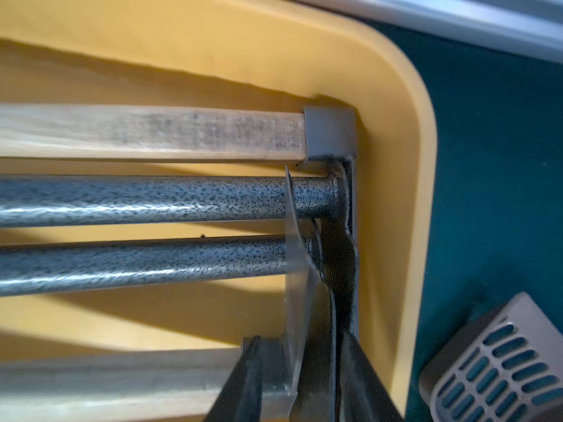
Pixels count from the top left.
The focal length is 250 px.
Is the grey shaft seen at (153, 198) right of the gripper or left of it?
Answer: Left.
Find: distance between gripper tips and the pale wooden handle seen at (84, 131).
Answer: About 12.6 centimeters.
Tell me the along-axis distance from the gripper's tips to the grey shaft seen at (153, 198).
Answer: About 4.9 centimeters.
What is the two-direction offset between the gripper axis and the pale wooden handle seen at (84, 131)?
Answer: Left by 9.2 centimeters and up by 7.0 centimeters.
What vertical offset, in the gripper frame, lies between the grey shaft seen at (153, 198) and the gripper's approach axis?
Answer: Up by 4.2 centimeters.
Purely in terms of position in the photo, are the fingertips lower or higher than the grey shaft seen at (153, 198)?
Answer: Lower.
